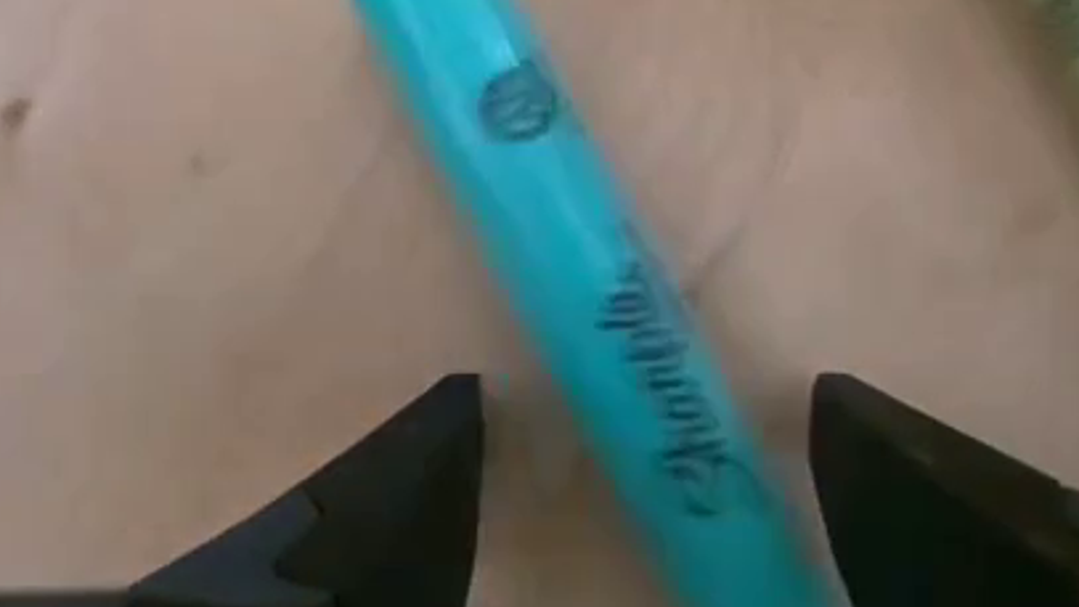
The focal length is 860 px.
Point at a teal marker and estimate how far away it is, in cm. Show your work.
Position in the image: (619, 343)
Opposite edges: (564, 394), (692, 324)
Span in the image = √((692 − 564)² + (394 − 324)²) = 146 px
Physical span ≈ 1.6 cm
Depth = focal length × physical span ÷ span in the image = 860 × 1.6 ÷ 146 = 9.4 cm
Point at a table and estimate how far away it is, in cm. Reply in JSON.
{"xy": [25, 200], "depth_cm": 11.1}
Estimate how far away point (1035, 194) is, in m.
0.114
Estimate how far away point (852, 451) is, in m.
0.091
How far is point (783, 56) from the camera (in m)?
0.114
